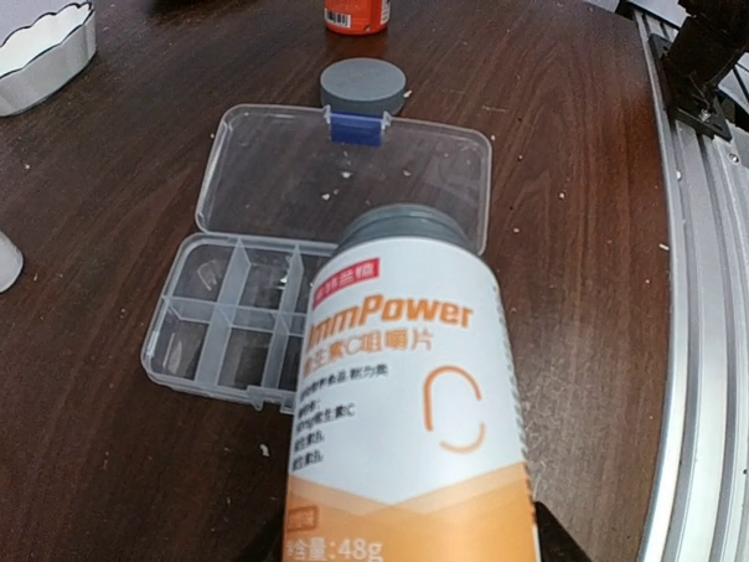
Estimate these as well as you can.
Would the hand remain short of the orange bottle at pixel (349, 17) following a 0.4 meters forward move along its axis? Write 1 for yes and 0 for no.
0

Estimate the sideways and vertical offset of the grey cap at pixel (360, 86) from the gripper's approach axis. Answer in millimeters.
left 31 millimeters; up 116 millimeters

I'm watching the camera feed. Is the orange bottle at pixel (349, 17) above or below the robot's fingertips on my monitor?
above

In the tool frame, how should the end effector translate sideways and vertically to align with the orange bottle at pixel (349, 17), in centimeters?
left 4.9 centimeters; up 18.2 centimeters

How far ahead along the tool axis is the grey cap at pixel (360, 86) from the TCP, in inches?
7.4 inches

